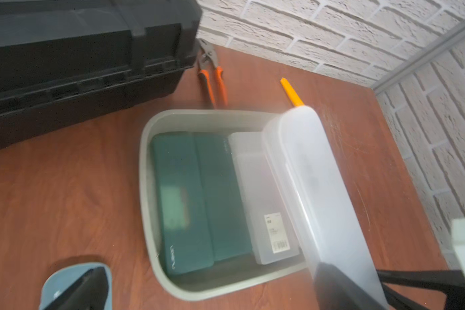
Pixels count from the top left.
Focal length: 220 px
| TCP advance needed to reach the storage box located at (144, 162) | 20.8 cm |
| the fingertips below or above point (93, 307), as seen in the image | above |
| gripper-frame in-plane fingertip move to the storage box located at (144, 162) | left by 9.6 cm; down by 7.4 cm |
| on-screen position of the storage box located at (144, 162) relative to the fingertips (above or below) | above |
